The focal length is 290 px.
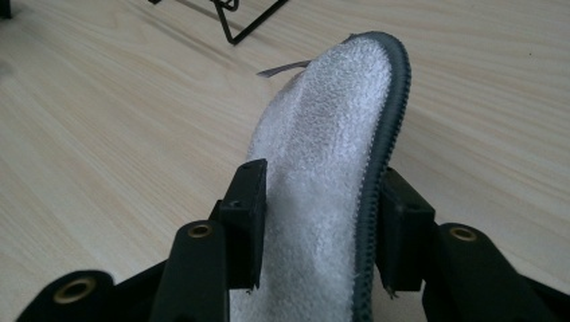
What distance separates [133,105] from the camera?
20.7 cm

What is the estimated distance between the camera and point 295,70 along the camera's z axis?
203mm

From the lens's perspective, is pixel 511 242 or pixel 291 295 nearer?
pixel 291 295

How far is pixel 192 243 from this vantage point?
0.07 metres

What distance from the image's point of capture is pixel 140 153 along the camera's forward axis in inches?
7.34

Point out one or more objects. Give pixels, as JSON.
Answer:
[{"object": "white insole", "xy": [330, 126]}]

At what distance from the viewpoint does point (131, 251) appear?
0.16 m

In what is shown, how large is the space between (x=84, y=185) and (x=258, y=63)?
140 millimetres

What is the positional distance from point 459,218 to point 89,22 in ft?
1.08

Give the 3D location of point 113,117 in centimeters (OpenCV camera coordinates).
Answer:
(-12.0, -3.0, 20.4)

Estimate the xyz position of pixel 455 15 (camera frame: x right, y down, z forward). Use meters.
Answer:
(0.123, -0.105, 0.209)

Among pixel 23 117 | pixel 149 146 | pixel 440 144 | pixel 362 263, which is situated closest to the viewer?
pixel 362 263

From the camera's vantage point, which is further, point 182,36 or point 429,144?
point 182,36

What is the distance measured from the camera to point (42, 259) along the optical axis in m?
0.16

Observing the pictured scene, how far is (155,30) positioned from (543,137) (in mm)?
282

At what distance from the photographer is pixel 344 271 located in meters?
0.07

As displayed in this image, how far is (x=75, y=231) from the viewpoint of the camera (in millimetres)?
166

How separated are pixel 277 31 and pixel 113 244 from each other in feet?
0.60
